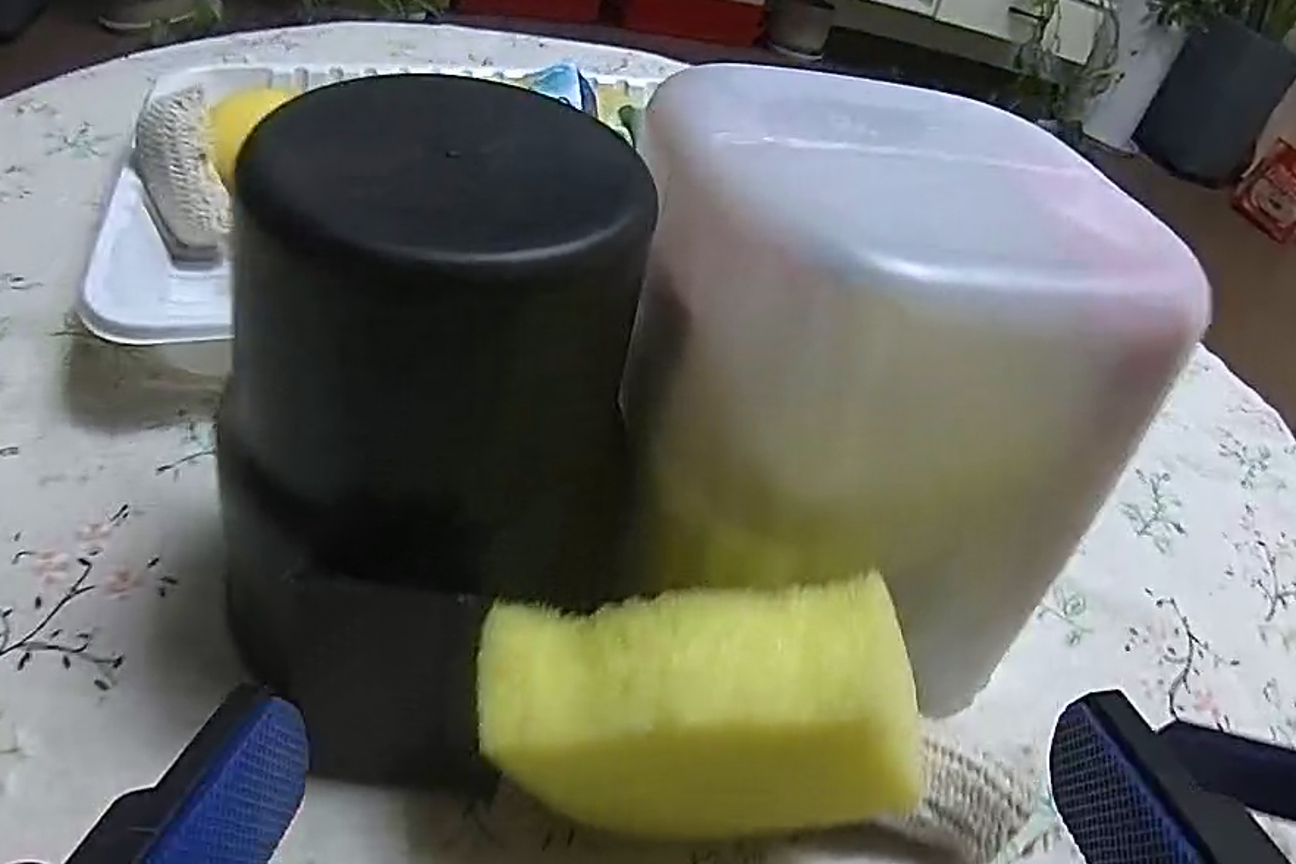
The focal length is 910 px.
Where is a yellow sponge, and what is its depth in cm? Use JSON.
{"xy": [697, 698], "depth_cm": 12.8}
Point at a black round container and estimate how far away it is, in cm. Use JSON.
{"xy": [433, 324], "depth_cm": 12.0}
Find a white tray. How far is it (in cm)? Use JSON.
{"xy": [154, 266], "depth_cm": 25.1}
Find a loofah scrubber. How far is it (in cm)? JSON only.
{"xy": [184, 178], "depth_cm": 25.4}
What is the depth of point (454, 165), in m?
0.130
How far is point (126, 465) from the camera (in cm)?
20.7
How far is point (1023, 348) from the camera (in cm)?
13.8
